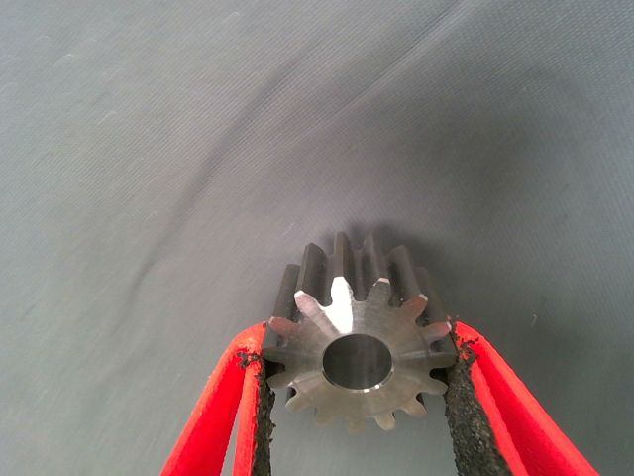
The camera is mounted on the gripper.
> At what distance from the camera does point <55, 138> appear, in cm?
10.6 cm
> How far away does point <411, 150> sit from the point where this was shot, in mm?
102 mm
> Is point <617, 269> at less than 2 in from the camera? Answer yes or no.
No
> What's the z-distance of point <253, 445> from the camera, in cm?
6.4 cm
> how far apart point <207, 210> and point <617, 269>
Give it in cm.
12.1 cm
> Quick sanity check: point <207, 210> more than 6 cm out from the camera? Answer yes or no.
Yes
